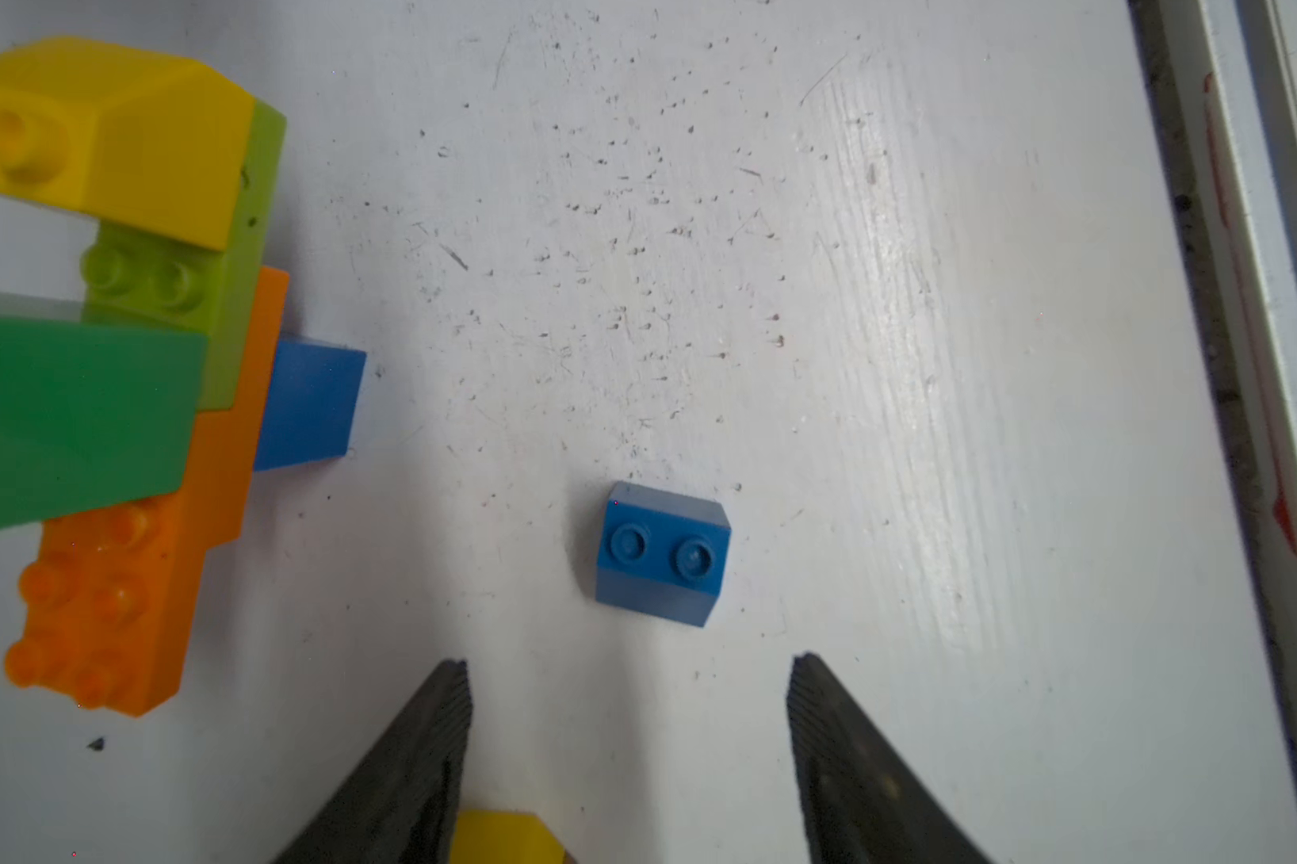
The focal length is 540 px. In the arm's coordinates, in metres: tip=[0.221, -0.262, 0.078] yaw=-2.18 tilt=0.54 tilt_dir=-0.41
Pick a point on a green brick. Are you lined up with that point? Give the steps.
Green brick: at (30, 413)
Where the gripper would land: (641, 597)
Offset right in the picture ≈ -0.094 m
Offset up in the picture ≈ 0.044 m
Picture right, in the arm's axes = (cos(yaw), sin(yaw)) = (cos(-2.18), sin(-2.18)) = (-0.572, -0.820)
Picture up, in the arm's axes = (-sin(yaw), cos(yaw)) = (0.820, -0.572)
Move = offset right · picture right + offset up · picture up = -0.094 · (-0.572, -0.820) + 0.044 · (0.820, -0.572) = (0.090, 0.052) m
Goal = tip + move = (0.221, -0.262) + (0.090, 0.052) = (0.311, -0.210) m
Distance to move = √(0.090² + 0.052²) = 0.104 m
Lined up (within 0.02 m)? 0.104 ≥ 0.02, so no
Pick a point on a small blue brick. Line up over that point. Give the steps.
Small blue brick: at (663, 548)
Where the gripper would land: (641, 597)
Offset right in the picture ≈ 0.006 m
Offset up in the picture ≈ 0.013 m
Picture right, in the arm's axes = (cos(yaw), sin(yaw)) = (cos(-2.18), sin(-2.18)) = (-0.572, -0.820)
Picture up, in the arm's axes = (-sin(yaw), cos(yaw)) = (0.820, -0.572)
Move = offset right · picture right + offset up · picture up = 0.006 · (-0.572, -0.820) + 0.013 · (0.820, -0.572) = (0.007, -0.012) m
Goal = tip + move = (0.221, -0.262) + (0.007, -0.012) = (0.228, -0.274) m
Distance to move = √(0.007² + (-0.012)²) = 0.014 m
Lined up before moving (within 0.02 m)? 0.014 < 0.02, so yes
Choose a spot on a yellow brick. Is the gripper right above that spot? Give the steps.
Yellow brick: at (109, 132)
Where the gripper would land: (641, 597)
Offset right in the picture ≈ -0.082 m
Offset up in the picture ≈ 0.088 m
Picture right, in the arm's axes = (cos(yaw), sin(yaw)) = (cos(-2.18), sin(-2.18)) = (-0.572, -0.820)
Picture up, in the arm's axes = (-sin(yaw), cos(yaw)) = (0.820, -0.572)
Move = offset right · picture right + offset up · picture up = -0.082 · (-0.572, -0.820) + 0.088 · (0.820, -0.572) = (0.119, 0.017) m
Goal = tip + move = (0.221, -0.262) + (0.119, 0.017) = (0.340, -0.245) m
Distance to move = √(0.119² + 0.017²) = 0.120 m
Lined up (within 0.02 m)? 0.120 ≥ 0.02, so no
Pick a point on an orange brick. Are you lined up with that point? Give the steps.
Orange brick: at (109, 584)
Where the gripper would land: (641, 597)
Offset right in the picture ≈ -0.111 m
Offset up in the picture ≈ 0.010 m
Picture right, in the arm's axes = (cos(yaw), sin(yaw)) = (cos(-2.18), sin(-2.18)) = (-0.572, -0.820)
Picture up, in the arm's axes = (-sin(yaw), cos(yaw)) = (0.820, -0.572)
Move = offset right · picture right + offset up · picture up = -0.111 · (-0.572, -0.820) + 0.010 · (0.820, -0.572) = (0.072, 0.085) m
Goal = tip + move = (0.221, -0.262) + (0.072, 0.085) = (0.293, -0.177) m
Distance to move = √(0.072² + 0.085²) = 0.111 m
Lined up (within 0.02 m)? 0.111 ≥ 0.02, so no
